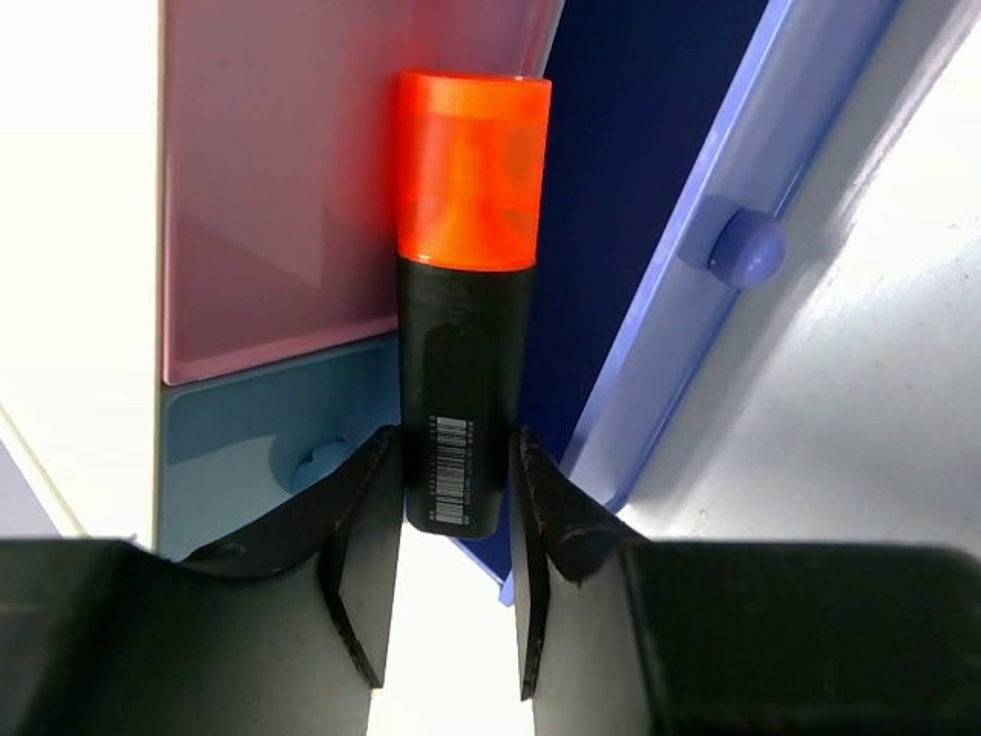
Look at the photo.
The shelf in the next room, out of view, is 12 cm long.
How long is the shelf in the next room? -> The shelf in the next room is 12 cm long.
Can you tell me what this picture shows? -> A dark gripper holds a black object with an orange cap, much like a highlighter, in front of pink, teal and blue-purple plastic compartments.
In which lateral direction, left or right, does the point at [797, 154] sit relative to the gripper? -> Right.
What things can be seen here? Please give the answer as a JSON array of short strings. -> ["black highlighter-like object with an orange cap", "dark gripper jaws", "pink plastic tray or drawer", "teal-blue plastic tray or drawer", "blue-purple plastic tray or drawer with a round knob", "pale surface"]
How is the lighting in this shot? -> Bright, with some overexposed white areas
